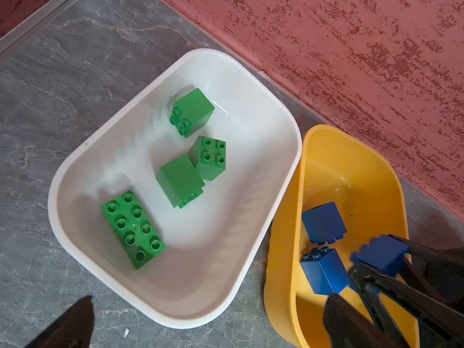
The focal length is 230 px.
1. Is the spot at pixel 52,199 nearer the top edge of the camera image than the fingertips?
yes
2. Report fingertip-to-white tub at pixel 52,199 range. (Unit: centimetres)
13.3 cm
